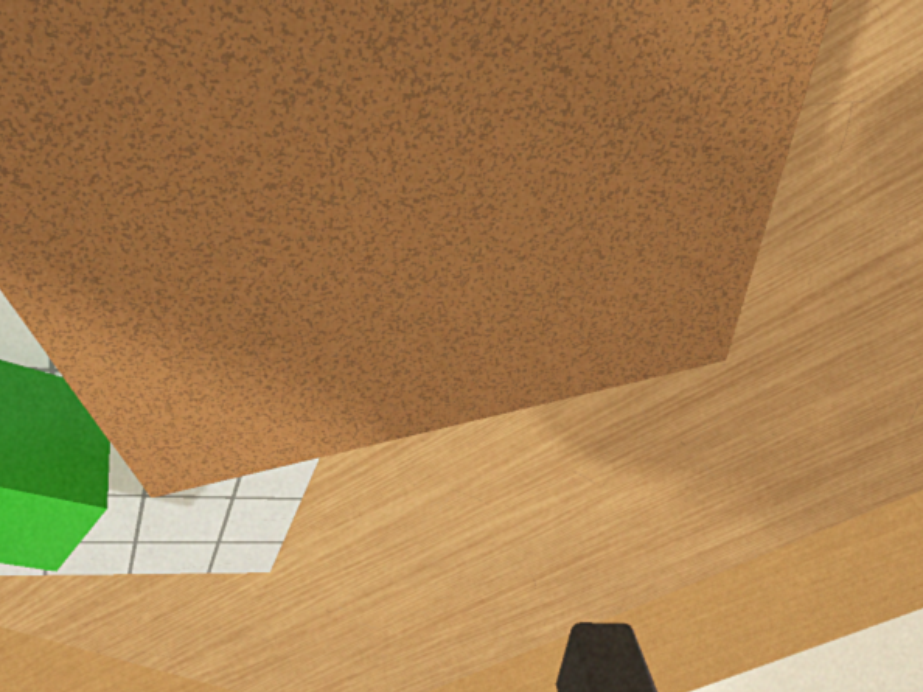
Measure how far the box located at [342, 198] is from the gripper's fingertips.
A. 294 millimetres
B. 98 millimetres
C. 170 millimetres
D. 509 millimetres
B
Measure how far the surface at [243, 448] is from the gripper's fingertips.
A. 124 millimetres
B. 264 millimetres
A
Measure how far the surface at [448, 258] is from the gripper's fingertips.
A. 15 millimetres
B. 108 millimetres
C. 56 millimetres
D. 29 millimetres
B
